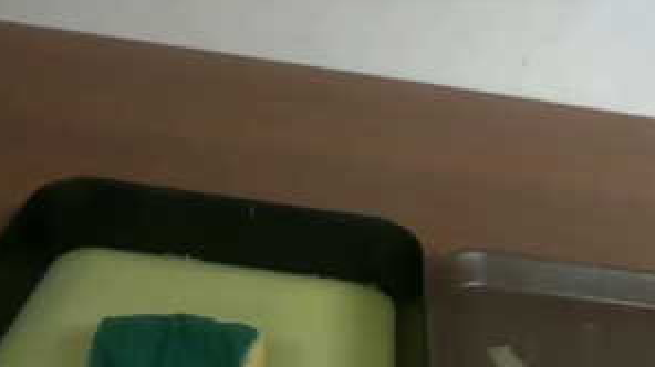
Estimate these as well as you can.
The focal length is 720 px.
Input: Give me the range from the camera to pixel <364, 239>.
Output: 0.369 m
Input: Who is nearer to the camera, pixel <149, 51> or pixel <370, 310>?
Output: pixel <370, 310>
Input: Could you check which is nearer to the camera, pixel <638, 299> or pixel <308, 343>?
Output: pixel <308, 343>
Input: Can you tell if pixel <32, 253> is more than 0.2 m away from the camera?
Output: yes
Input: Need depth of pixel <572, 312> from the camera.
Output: 0.381 m
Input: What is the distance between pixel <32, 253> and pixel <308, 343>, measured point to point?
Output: 0.138 m
